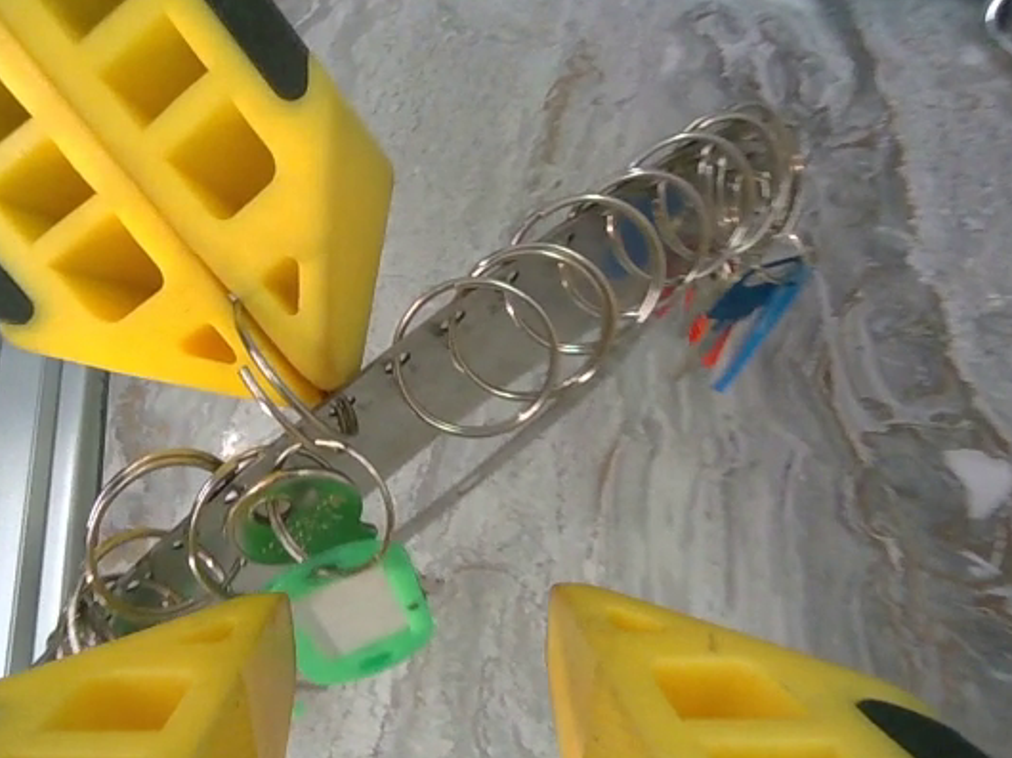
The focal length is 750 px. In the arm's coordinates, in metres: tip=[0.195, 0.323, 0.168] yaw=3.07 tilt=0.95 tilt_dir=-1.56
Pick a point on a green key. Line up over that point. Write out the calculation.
Green key: at (350, 619)
Spot straight below the gripper: (438, 644)
Gap right in the image ~ -0.012 m
Gap up in the image ~ 0.003 m
Image right, in the arm's axes = (cos(yaw), sin(yaw)) = (cos(3.07), sin(3.07)) = (-0.997, 0.072)
Image up, in the arm's axes = (-sin(yaw), cos(yaw)) = (-0.072, -0.997)
Move = gap right * image right + gap up * image up = -0.012 * (-0.997, 0.072) + 0.003 * (-0.072, -0.997) = (0.012, -0.004) m
New position = tip + move = (0.195, 0.323) + (0.012, -0.004) = (0.207, 0.319) m
Length of the move = sqrt(0.012**2 + (-0.004)**2) = 0.013 m
Lined up already (within 0.02 m)? 0.013 < 0.02, so yes
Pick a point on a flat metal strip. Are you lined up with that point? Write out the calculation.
Flat metal strip: at (449, 409)
Spot straight below the gripper: (438, 644)
Gap right in the image ~ 0.005 m
Gap up in the image ~ 0.028 m
Image right, in the arm's axes = (cos(yaw), sin(yaw)) = (cos(3.07), sin(3.07)) = (-0.997, 0.072)
Image up, in the arm's axes = (-sin(yaw), cos(yaw)) = (-0.072, -0.997)
Move = gap right * image right + gap up * image up = 0.005 * (-0.997, 0.072) + 0.028 * (-0.072, -0.997) = (-0.007, -0.028) m
New position = tip + move = (0.195, 0.323) + (-0.007, -0.028) = (0.188, 0.295) m
Length of the move = sqrt((-0.007)**2 + (-0.028)**2) = 0.029 m
Lined up (within 0.02 m)? 0.029 >= 0.02, so no
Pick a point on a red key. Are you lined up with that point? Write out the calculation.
Red key: at (695, 331)
Spot straight below the gripper: (438, 644)
Gap right in the image ~ 0.081 m
Gap up in the image ~ 0.113 m
Image right, in the arm's axes = (cos(yaw), sin(yaw)) = (cos(3.07), sin(3.07)) = (-0.997, 0.072)
Image up, in the arm's axes = (-sin(yaw), cos(yaw)) = (-0.072, -0.997)
Move = gap right * image right + gap up * image up = 0.081 * (-0.997, 0.072) + 0.113 * (-0.072, -0.997) = (-0.089, -0.107) m
New position = tip + move = (0.195, 0.323) + (-0.089, -0.107) = (0.106, 0.216) m
Length of the move = sqrt((-0.089)**2 + (-0.107)**2) = 0.139 m
Lined up (within 0.02 m)? 0.139 >= 0.02, so no
